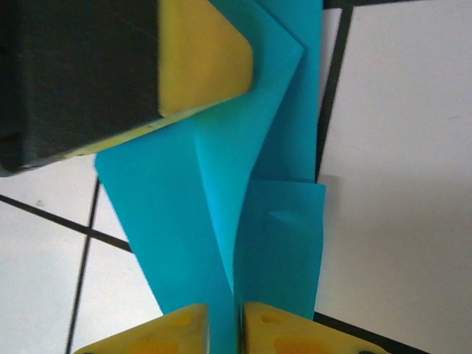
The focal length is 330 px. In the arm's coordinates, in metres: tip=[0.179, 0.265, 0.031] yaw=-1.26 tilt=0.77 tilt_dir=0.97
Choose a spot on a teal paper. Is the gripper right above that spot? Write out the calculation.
Teal paper: pixel (177, 182)
Where the gripper would land: (257, 306)
Offset right in the picture ≈ -0.029 m
Offset up in the picture ≈ 0.045 m
Picture right, in the arm's axes = (cos(yaw), sin(yaw)) = (cos(-1.26), sin(-1.26)) = (0.306, -0.952)
Picture up, in the arm's axes = (-sin(yaw), cos(yaw)) = (0.952, 0.306)
Move = offset right * picture right + offset up * picture up = -0.029 * (0.306, -0.952) + 0.045 * (0.952, 0.306) = (0.034, 0.041) m
New position = tip + move = (0.179, 0.265) + (0.034, 0.041) = (0.213, 0.306) m
Distance to move = sqrt(0.034^2 + 0.041^2) = 0.053 m
Lined up (within 0.02 m)? 0.053 >= 0.02, so no
